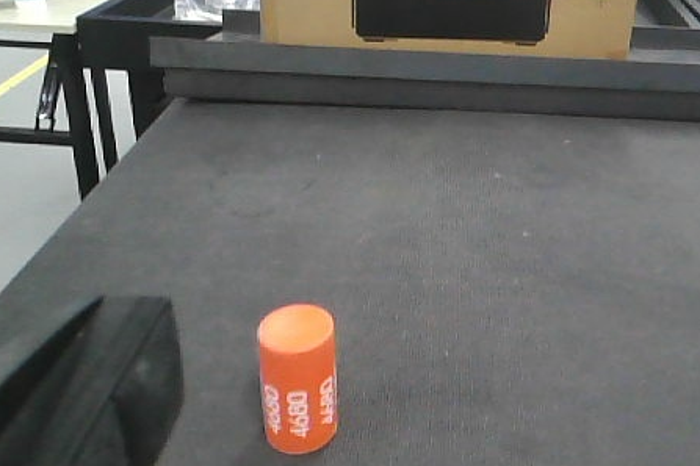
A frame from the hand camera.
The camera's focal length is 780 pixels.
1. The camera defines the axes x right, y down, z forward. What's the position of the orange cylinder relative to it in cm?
[-9.0, 12.6, 46.5]
